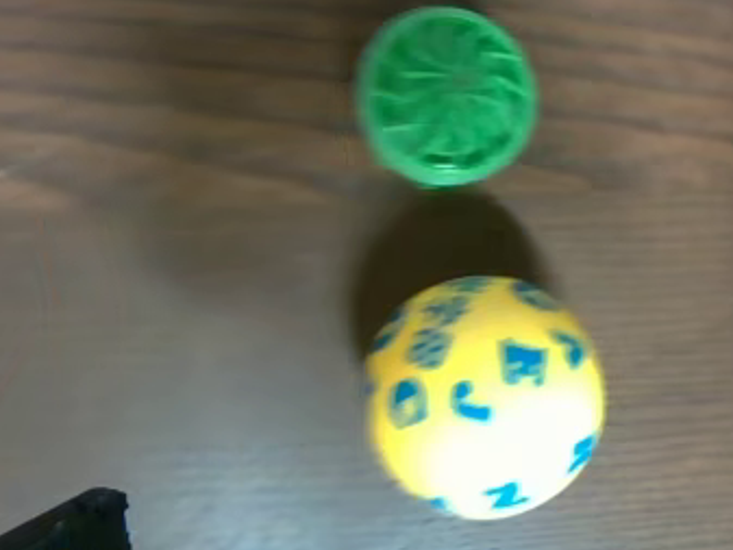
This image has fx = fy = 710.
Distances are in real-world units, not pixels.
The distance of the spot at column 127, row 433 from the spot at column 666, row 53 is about 21.6 cm.
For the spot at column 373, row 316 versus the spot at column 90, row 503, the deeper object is the spot at column 373, row 316.
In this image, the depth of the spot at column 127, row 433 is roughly 22.2 cm.
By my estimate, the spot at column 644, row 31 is 23.5 cm from the camera.
